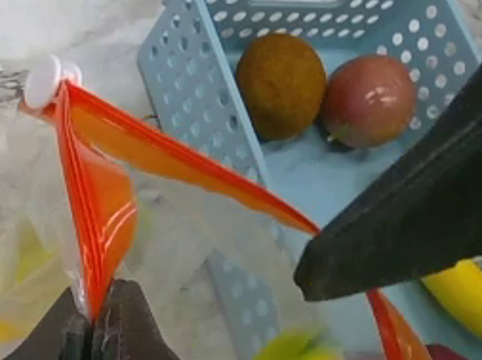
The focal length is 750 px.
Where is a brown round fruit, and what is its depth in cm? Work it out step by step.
Pixel: (279, 71)
Edges: (264, 36), (301, 130)
Size in the image = √((301 - 264)² + (130 - 36)²) = 101 px
Actual size ≈ 6.3 cm
Distance = focal length × actual size / size in the image = 750 × 6.3 / 101 = 46.8 cm
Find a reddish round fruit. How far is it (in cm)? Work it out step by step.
Pixel: (368, 103)
Edges: (354, 147), (385, 55)
Size in the image = √((385 - 354)² + (147 - 55)²) = 97 px
Actual size ≈ 6.1 cm
Distance = focal length × actual size / size in the image = 750 × 6.1 / 97 = 47.2 cm
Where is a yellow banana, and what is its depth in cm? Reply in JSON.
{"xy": [461, 288], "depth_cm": 45.2}
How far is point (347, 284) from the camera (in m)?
0.17
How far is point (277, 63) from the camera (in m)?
0.45
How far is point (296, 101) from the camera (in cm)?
44.8
